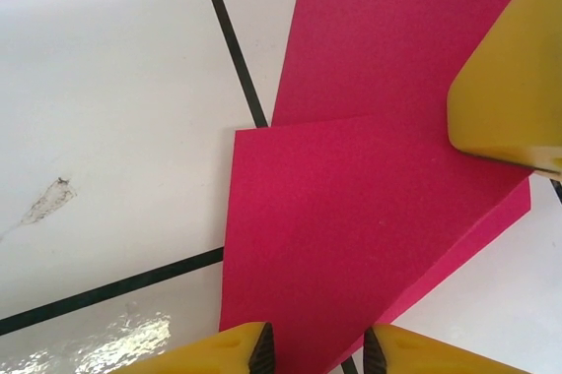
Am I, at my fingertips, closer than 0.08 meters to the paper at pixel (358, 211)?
yes

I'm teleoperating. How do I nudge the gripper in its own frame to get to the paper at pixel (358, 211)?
0.011 meters to the right, 0.021 meters up, 0.027 meters forward

